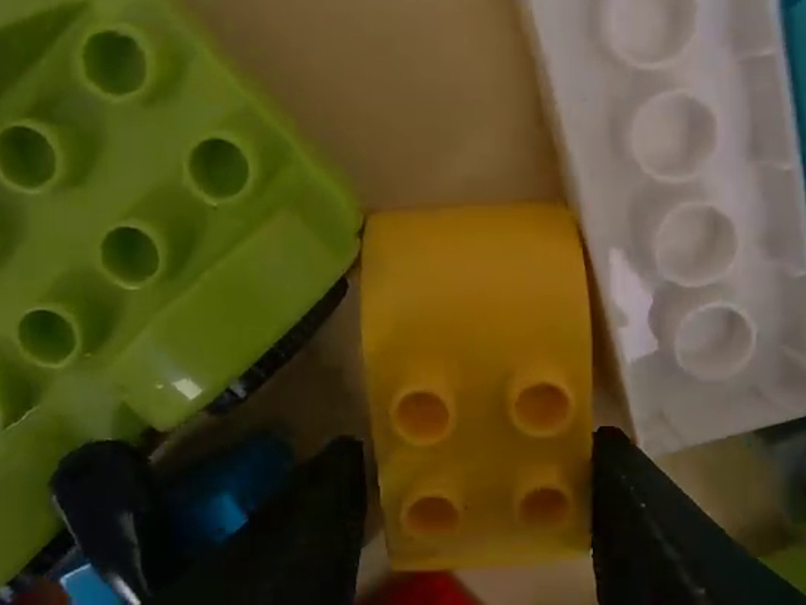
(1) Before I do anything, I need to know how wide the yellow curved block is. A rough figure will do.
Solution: Roughly 3 cm
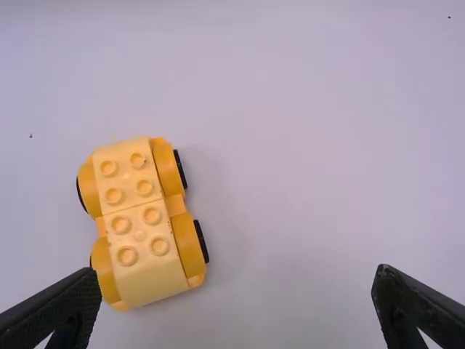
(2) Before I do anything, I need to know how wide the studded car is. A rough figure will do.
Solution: Roughly 5 cm
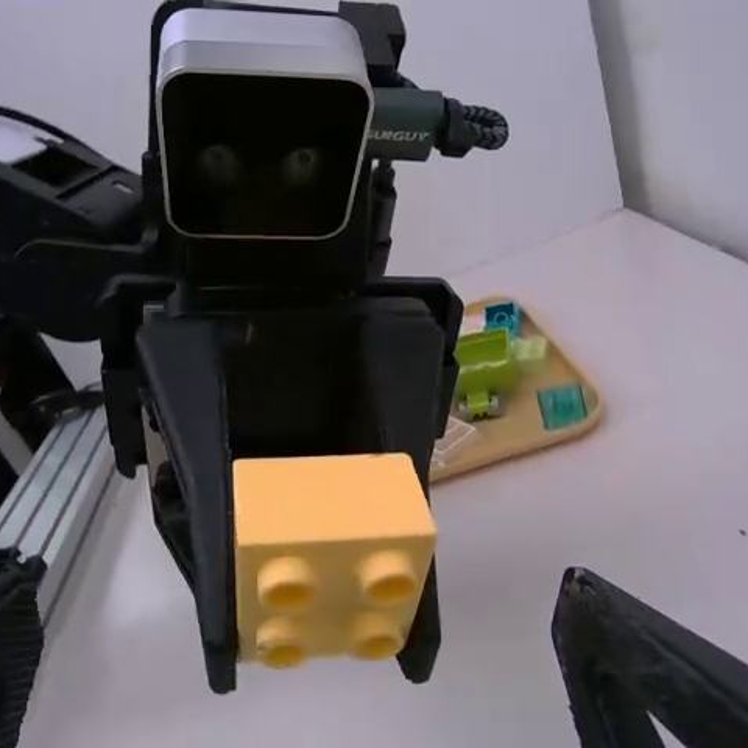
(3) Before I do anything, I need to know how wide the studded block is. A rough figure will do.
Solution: Roughly 3 cm
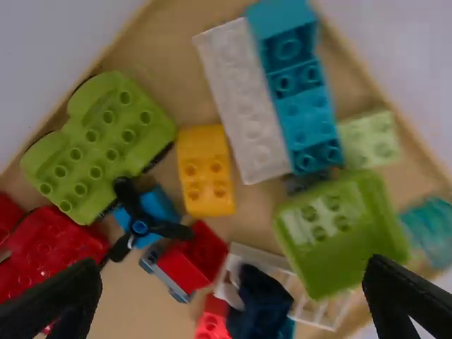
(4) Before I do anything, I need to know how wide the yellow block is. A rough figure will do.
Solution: Roughly 3 cm
